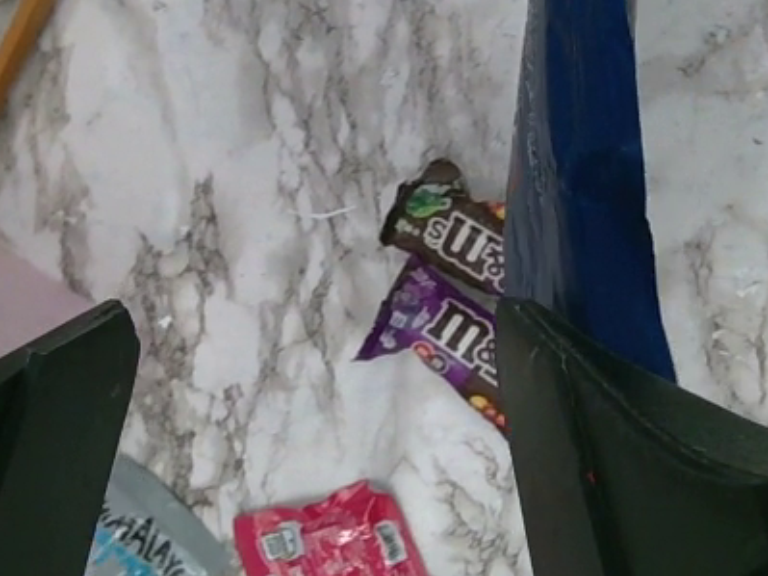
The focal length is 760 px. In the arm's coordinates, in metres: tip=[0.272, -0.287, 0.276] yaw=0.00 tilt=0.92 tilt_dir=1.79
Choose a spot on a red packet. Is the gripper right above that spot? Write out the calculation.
Red packet: pixel (335, 573)
Spot straight below the gripper: (460, 267)
Error right in the image ≈ -0.072 m
Error up in the image ≈ -0.169 m
Image right, in the arm's axes = (cos(yaw), sin(yaw)) = (cos(0.00), sin(0.00)) = (1.000, 0.000)
Image up, in the arm's axes = (-sin(yaw), cos(yaw)) = (0.000, 1.000)
Move = error right × image right + error up × image up = -0.072 × (1.000, 0.000) + (-0.169) × (0.000, 1.000) = (-0.072, -0.169) m
Target = tip + move = (0.272, -0.287) + (-0.072, -0.169) = (0.200, -0.456) m
Length of the move = √((-0.072)² + (-0.169)²) = 0.184 m
Lined up (within 0.02 m)? 0.184 ≥ 0.02, so no
